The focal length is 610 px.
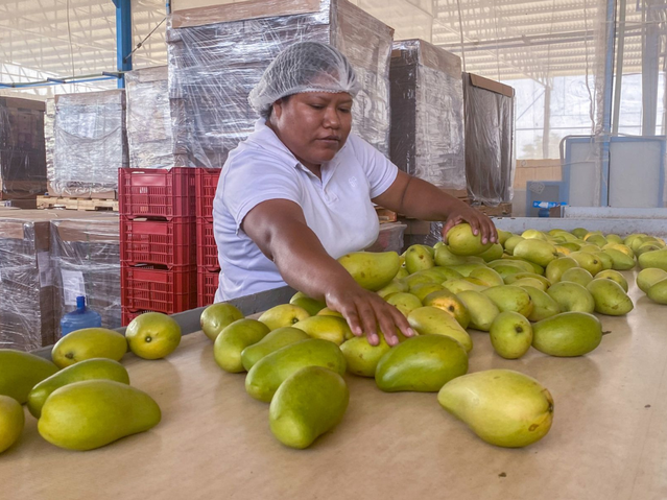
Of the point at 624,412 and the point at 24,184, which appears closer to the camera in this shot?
the point at 624,412

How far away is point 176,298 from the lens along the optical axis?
392cm

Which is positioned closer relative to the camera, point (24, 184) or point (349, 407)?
point (349, 407)

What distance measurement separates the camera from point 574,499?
0.75m

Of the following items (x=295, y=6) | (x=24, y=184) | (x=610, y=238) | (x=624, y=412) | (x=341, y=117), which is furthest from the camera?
(x=24, y=184)

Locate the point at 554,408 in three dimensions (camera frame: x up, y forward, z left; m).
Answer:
(-0.27, 1.05, -0.38)

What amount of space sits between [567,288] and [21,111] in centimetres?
666

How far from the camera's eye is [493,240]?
2088 millimetres

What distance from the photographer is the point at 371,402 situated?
1.09m

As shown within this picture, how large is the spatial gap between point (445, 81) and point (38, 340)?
3.79 m

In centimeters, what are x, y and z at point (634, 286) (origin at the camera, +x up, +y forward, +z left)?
(-13, 217, -107)

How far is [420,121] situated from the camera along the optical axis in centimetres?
457

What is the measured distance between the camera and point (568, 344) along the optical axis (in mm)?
1315

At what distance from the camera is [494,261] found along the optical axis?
208 cm

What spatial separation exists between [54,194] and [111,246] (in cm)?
217

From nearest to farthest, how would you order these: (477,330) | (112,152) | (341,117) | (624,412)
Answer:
(624,412), (477,330), (341,117), (112,152)

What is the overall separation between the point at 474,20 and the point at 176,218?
696cm

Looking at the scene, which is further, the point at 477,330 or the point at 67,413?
the point at 477,330

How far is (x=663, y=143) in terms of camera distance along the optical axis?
6.71 m

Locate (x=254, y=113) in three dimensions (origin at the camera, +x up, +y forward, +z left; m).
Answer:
(0.89, 4.00, 0.52)

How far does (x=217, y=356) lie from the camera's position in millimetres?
1246

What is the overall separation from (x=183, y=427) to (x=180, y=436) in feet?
0.12

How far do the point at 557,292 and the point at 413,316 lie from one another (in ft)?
1.76
